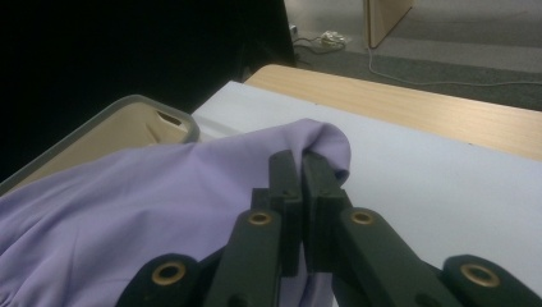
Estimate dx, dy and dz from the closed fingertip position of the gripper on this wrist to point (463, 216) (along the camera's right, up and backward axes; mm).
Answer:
(167, -51, -140)

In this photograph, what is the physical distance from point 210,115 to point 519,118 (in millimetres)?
426

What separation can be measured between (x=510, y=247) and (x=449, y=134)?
0.499 ft

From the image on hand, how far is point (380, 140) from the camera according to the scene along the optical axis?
1.111 feet

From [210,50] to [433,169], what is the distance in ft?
3.96

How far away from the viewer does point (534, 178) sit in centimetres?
25.7

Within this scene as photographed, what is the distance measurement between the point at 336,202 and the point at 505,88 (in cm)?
152.6

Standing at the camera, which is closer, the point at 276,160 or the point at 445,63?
the point at 276,160

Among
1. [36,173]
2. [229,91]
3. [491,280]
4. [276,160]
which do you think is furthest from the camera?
[229,91]

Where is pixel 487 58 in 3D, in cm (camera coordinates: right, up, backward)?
(105.9, 46.5, -134.5)

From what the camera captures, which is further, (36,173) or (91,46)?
(91,46)

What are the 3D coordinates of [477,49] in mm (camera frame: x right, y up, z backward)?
(1057, 533, -1410)

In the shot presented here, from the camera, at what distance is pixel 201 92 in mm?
1412

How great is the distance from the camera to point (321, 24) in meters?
2.06

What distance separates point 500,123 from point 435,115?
6.9 cm

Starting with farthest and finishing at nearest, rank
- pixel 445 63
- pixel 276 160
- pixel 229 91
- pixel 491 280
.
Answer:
1. pixel 445 63
2. pixel 229 91
3. pixel 276 160
4. pixel 491 280

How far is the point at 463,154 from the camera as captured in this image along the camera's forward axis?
0.29 m

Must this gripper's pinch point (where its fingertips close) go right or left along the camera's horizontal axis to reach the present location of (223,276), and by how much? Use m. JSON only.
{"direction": "left", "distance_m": 0.017}

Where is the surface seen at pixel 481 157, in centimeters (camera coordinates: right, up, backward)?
(21.8, -0.5, -28.6)

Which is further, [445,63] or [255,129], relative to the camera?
[445,63]

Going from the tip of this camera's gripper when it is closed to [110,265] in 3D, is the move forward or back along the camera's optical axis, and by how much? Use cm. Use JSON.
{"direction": "forward", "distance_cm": 6.6}

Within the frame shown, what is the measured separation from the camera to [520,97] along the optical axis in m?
1.14

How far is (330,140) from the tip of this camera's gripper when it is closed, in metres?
0.02

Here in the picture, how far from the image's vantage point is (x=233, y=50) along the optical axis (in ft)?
4.61

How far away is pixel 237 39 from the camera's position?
4.524ft

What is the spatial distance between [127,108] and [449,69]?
1492 mm

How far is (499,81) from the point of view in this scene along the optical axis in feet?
4.04
